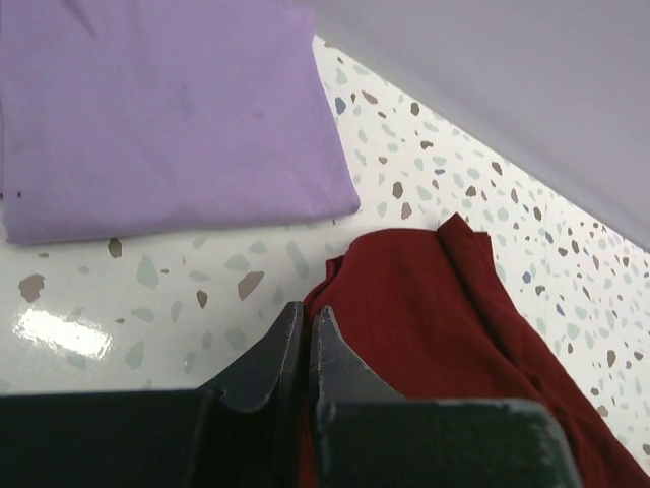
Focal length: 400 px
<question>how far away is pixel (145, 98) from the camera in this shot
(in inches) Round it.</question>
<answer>11 in</answer>
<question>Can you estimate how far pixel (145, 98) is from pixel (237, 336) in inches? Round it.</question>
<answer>7 in</answer>
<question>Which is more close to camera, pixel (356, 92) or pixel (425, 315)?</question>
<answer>Pixel (425, 315)</answer>
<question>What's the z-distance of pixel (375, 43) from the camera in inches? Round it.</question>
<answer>18 in</answer>
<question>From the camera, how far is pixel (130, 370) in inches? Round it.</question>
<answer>9 in</answer>
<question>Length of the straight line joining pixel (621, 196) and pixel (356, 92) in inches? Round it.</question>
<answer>16 in</answer>
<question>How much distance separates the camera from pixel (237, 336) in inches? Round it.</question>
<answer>11 in</answer>
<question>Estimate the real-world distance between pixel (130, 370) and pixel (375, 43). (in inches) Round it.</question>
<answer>16 in</answer>
